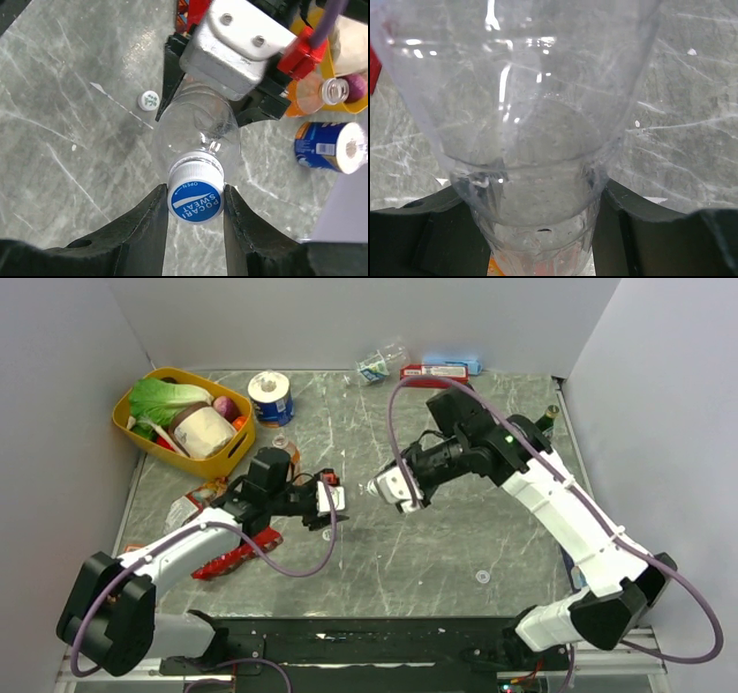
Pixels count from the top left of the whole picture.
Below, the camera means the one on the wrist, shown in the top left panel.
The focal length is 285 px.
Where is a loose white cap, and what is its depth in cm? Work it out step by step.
Location: (147, 100)
Edge pixels: (148, 90), (148, 111)
Size in pixels = 111 − 90 = 21 px
Actual size ≈ 3.0 cm
Depth = focal length × actual size ÷ size in pixels = 285 × 3.0 ÷ 21 = 40.7 cm
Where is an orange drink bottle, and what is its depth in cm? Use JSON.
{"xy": [308, 95], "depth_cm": 34.2}
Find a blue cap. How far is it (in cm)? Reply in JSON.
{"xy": [195, 195], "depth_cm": 13.3}
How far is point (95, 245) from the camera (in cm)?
7.2
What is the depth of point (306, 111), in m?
0.36
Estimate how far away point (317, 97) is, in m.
0.34
